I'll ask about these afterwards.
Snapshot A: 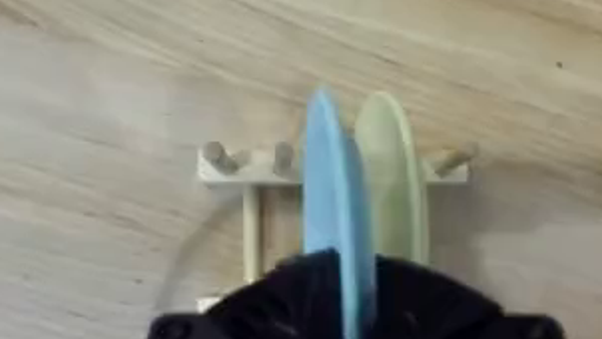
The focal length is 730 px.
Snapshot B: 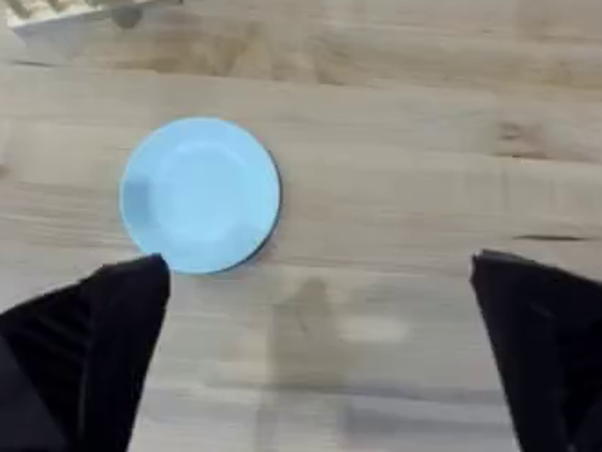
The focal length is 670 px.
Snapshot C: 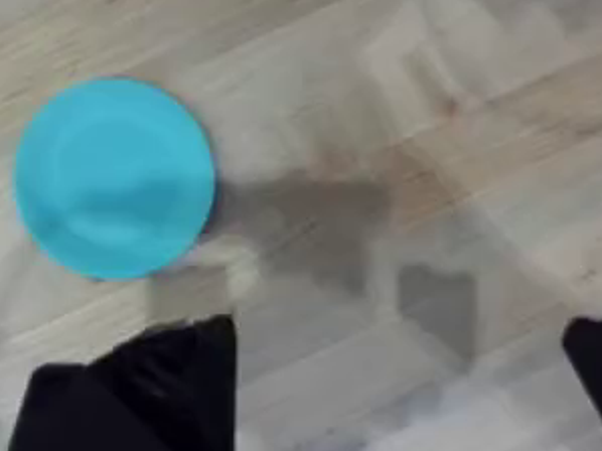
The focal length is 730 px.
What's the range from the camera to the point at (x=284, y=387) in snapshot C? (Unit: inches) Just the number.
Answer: 16.9
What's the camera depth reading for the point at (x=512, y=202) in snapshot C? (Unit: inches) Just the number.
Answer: 17.8
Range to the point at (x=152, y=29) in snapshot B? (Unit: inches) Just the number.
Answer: 20.0
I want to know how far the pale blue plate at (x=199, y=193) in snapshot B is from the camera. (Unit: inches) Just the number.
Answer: 19.1
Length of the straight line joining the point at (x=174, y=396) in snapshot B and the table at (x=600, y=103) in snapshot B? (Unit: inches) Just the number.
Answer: 14.9
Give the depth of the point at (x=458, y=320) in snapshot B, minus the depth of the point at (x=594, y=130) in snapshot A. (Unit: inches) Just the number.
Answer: 4.6
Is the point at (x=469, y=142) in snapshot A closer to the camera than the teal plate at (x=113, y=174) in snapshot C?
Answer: yes
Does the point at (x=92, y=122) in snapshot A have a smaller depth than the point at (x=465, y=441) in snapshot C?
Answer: yes
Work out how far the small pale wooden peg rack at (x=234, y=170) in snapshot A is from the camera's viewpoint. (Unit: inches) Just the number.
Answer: 13.2
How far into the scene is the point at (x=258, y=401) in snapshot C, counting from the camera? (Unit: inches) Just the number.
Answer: 16.8
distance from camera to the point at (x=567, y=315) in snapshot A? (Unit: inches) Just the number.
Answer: 13.6
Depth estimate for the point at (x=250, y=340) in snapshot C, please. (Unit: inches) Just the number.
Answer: 16.8
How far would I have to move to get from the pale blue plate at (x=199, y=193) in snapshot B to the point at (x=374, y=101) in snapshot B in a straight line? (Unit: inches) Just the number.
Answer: 5.7
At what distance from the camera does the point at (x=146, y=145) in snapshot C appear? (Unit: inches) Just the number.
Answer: 16.6
